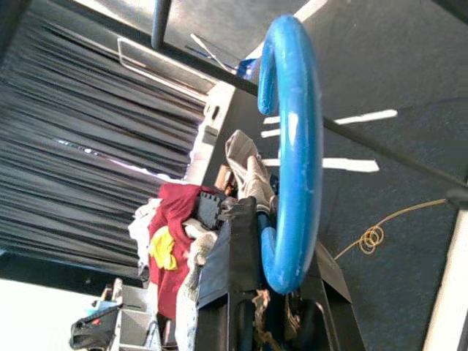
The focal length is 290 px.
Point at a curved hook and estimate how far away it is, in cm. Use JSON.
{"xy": [288, 72], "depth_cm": 5.4}
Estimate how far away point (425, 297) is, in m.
0.731
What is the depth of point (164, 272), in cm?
128.2
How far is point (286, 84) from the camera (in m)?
0.054
